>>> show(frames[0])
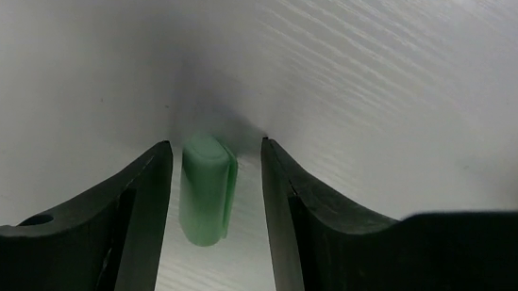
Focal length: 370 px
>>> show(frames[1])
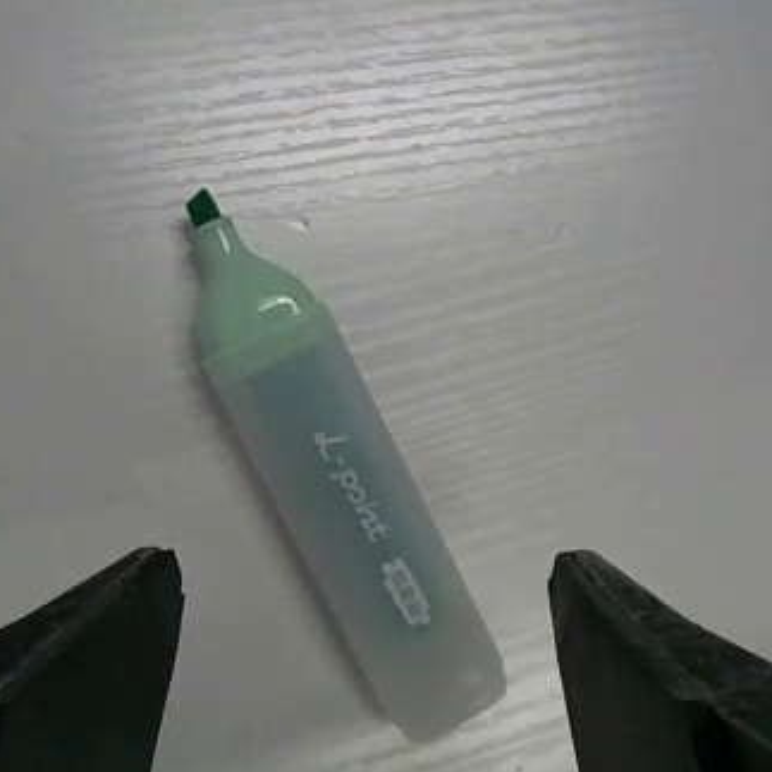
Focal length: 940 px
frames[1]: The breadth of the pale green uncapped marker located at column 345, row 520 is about 26 millimetres.
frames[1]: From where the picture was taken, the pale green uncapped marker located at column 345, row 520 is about 168 millimetres away.
